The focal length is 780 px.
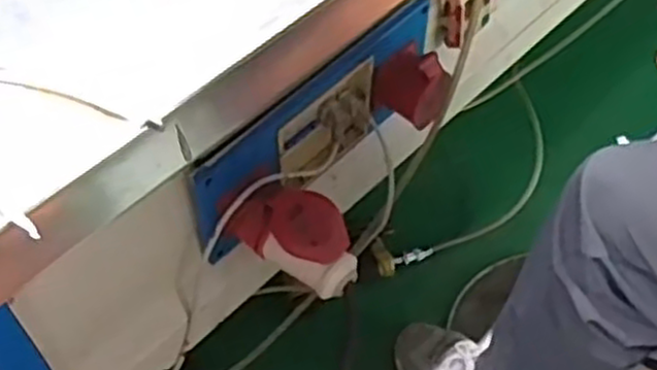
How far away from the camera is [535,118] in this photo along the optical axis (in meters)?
1.301

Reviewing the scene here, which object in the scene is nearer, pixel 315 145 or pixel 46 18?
pixel 46 18

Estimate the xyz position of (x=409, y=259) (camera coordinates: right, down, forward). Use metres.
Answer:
(0.125, 0.114, 1.203)

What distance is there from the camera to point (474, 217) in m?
1.293

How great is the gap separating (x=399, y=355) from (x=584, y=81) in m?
0.537

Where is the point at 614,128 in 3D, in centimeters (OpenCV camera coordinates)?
(45.1, -8.9, 126.8)

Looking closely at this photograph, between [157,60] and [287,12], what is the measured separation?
86 millimetres

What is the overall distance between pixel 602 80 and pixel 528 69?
11.7cm

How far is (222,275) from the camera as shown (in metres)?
0.870

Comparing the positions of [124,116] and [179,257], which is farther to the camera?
[179,257]

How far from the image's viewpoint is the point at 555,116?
1296mm

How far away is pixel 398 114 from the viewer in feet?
3.022

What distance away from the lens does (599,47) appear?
125.8 cm

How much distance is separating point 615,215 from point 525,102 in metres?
0.673

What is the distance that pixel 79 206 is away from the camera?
18.36 inches

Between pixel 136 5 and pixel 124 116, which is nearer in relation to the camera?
pixel 124 116

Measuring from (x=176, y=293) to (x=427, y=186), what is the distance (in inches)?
21.39

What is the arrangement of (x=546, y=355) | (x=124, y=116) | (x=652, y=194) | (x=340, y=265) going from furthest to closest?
(x=546, y=355)
(x=340, y=265)
(x=652, y=194)
(x=124, y=116)

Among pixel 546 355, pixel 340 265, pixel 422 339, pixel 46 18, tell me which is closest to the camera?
pixel 46 18

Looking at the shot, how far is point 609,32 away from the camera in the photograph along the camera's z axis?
1.246 m

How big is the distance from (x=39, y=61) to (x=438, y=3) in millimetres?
607

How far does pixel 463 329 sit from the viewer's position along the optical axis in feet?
3.666

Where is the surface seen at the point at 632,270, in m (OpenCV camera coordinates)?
(0.252, 0.072, 0.662)
